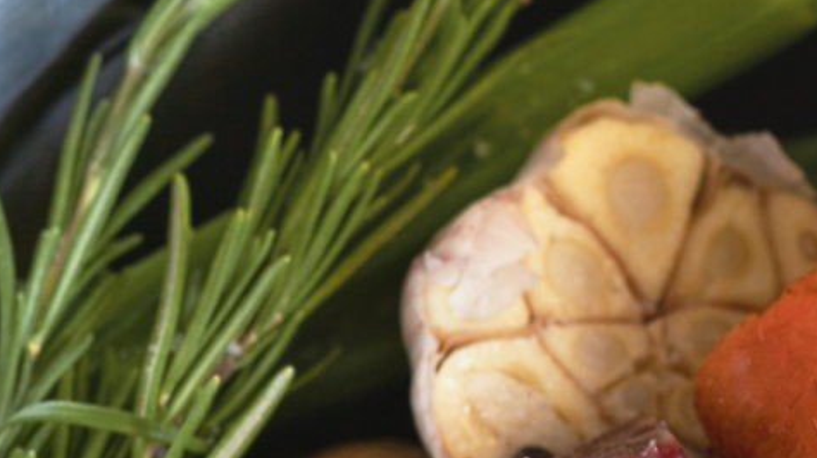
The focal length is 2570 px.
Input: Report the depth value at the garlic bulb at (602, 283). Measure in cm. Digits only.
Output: 38.3
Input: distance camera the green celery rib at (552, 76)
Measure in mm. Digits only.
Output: 409
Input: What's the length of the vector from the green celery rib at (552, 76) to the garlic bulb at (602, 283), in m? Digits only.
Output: 0.045
